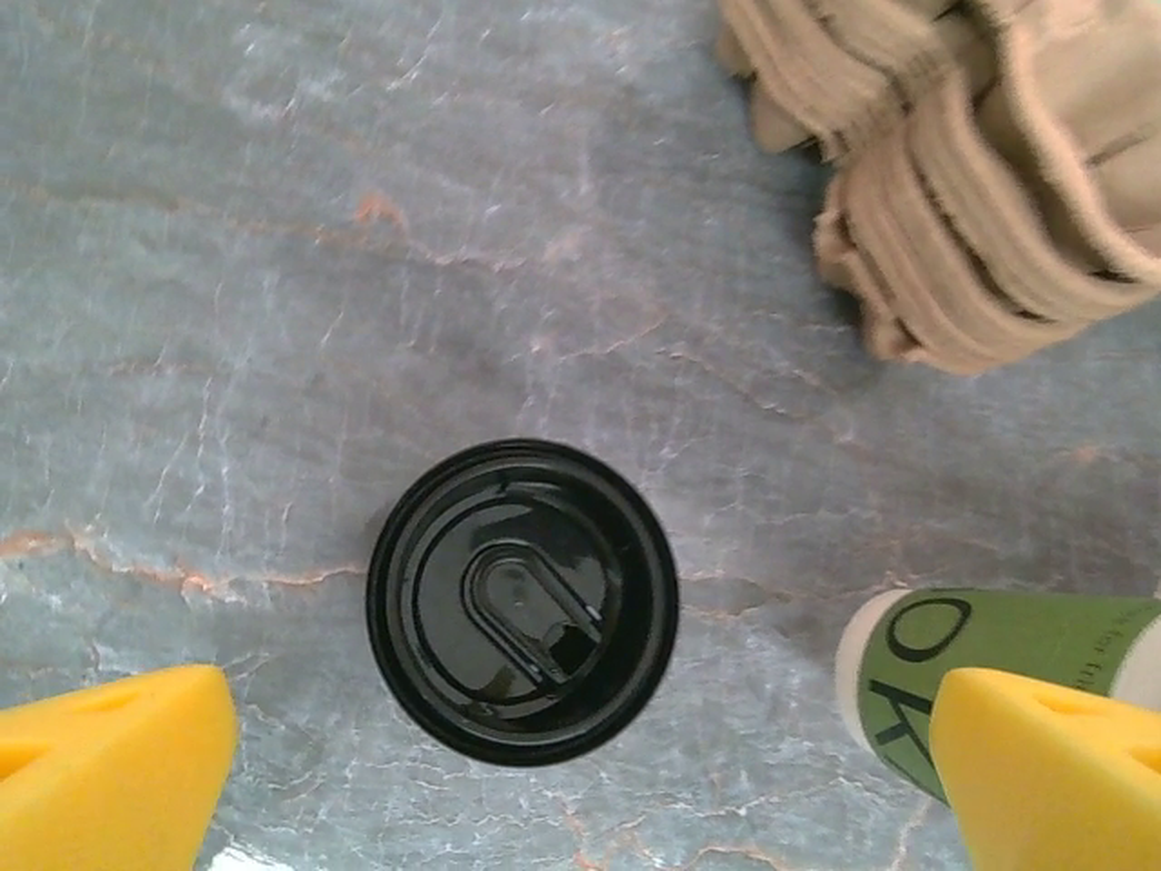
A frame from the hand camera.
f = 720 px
If the black lid at (523, 601) were nudged slightly to the right from the camera's view, would the black lid at (523, 601) and the cardboard cup carriers at (980, 164) end up closer together or further apart? Closer together.
Where would you grab the cardboard cup carriers at (980, 164), its right or left side, to pull it in toward the middle of the image? Left.
